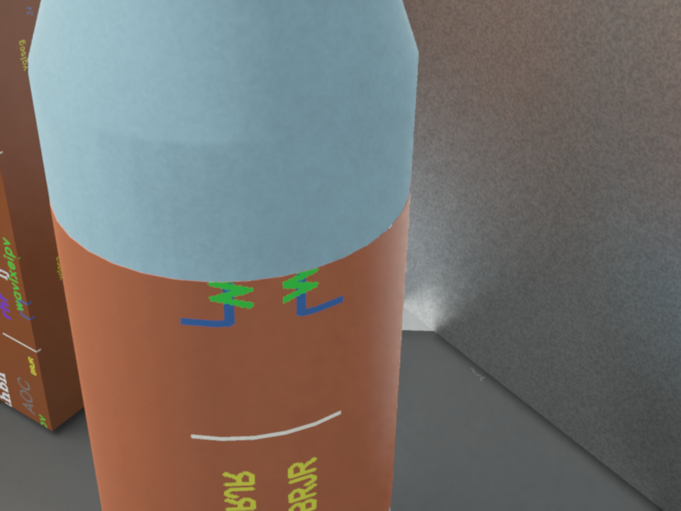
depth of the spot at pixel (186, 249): 15.0 centimetres
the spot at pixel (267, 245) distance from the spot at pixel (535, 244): 13.5 centimetres
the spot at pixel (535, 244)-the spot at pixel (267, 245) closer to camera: the spot at pixel (267, 245)
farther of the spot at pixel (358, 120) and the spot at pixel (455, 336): the spot at pixel (455, 336)
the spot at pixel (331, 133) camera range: 14.5 centimetres
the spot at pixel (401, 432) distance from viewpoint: 29.0 centimetres
